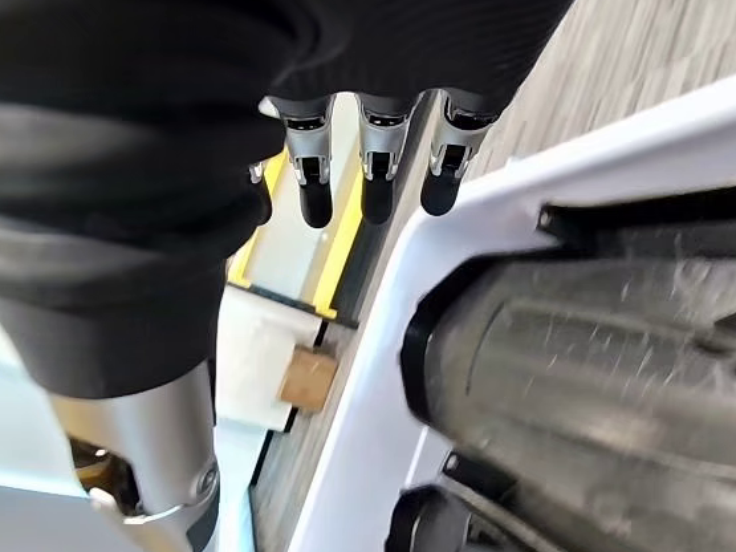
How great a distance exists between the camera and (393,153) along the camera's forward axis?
162mm

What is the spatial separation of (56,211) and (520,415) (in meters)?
0.228

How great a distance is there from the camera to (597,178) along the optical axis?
19.5cm

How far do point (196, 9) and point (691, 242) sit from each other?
210mm

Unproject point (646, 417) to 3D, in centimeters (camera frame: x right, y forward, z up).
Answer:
(11.5, 17.5, -5.9)

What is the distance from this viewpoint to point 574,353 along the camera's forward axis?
0.207 metres

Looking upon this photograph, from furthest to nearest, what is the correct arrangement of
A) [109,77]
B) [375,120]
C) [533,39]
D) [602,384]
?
[602,384] > [375,120] > [533,39] > [109,77]

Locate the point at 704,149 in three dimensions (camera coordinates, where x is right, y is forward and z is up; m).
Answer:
(0.121, 0.155, 0.045)

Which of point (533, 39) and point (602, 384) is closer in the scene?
point (533, 39)

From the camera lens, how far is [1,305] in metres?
0.053

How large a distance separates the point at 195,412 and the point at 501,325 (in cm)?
21.2

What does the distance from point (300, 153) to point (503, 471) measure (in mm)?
190

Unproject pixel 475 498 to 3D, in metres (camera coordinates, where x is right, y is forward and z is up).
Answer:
(0.059, 0.229, -0.123)

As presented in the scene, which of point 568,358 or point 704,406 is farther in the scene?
point 568,358

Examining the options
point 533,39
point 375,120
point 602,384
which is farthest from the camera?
point 602,384

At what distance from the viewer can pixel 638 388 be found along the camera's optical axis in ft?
0.593

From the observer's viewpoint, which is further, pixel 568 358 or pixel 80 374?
pixel 568 358

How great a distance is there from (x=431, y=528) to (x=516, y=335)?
139 mm

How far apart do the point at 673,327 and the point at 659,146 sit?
0.074 metres

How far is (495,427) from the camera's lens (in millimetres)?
235

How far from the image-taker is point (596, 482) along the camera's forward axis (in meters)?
0.183

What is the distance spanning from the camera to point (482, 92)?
3.71 inches

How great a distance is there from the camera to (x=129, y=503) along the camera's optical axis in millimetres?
71
